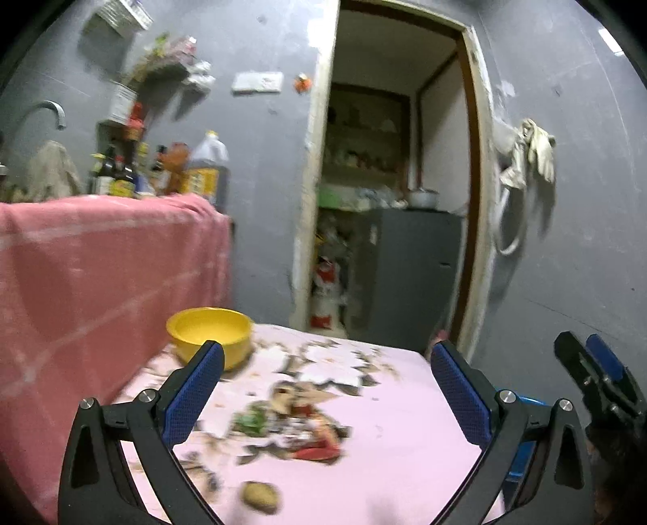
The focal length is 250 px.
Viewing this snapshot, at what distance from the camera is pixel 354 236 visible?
5.311 ft

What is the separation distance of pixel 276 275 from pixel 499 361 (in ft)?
3.145

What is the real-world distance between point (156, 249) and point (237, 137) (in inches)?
22.05

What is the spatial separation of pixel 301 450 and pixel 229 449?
74 millimetres

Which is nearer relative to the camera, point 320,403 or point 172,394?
point 172,394

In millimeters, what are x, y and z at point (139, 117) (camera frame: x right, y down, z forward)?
(-713, -595, 609)

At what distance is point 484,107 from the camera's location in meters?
0.734

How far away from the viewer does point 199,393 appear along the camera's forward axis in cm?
7.9

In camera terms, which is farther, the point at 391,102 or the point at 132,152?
the point at 391,102

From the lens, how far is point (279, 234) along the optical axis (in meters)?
0.769

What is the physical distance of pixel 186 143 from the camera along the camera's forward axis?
0.680 meters

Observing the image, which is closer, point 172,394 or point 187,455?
point 172,394

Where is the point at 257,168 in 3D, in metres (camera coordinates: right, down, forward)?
(-0.214, -0.331, 0.722)

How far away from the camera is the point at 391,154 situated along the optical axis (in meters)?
1.934

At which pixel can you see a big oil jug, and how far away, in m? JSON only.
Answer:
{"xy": [208, 168], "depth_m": 0.573}

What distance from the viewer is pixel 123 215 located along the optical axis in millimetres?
222

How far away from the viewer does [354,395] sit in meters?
0.311

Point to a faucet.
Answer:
(59, 112)

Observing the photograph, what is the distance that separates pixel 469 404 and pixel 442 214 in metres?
1.292
